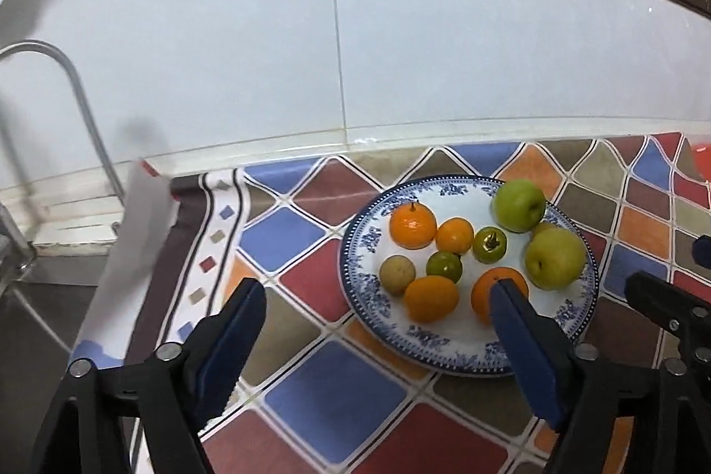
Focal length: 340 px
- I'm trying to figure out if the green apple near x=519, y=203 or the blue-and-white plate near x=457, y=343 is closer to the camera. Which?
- the blue-and-white plate
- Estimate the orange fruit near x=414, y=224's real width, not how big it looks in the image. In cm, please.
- 4cm
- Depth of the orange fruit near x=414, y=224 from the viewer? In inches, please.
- 11in
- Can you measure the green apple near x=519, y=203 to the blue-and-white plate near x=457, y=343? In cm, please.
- 13cm
